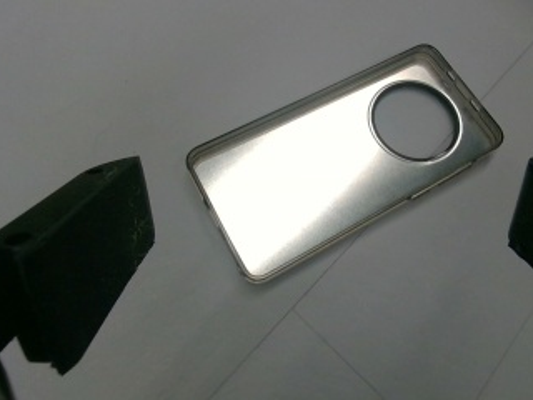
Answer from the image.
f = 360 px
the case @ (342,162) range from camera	0.204 metres
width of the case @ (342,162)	0.083 metres
